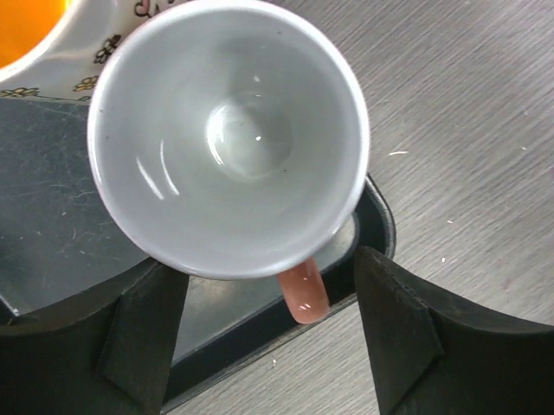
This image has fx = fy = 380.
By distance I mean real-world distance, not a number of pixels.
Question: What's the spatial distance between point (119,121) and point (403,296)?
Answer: 9.5 cm

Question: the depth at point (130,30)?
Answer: 10.8 cm

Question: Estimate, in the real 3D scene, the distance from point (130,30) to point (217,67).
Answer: 2.9 cm

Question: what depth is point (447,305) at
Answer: 8.6 cm

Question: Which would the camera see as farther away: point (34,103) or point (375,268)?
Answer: point (34,103)

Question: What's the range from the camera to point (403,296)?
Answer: 9.4 cm

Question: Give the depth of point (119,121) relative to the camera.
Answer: 11.3 cm

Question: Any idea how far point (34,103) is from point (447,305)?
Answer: 22.7 cm

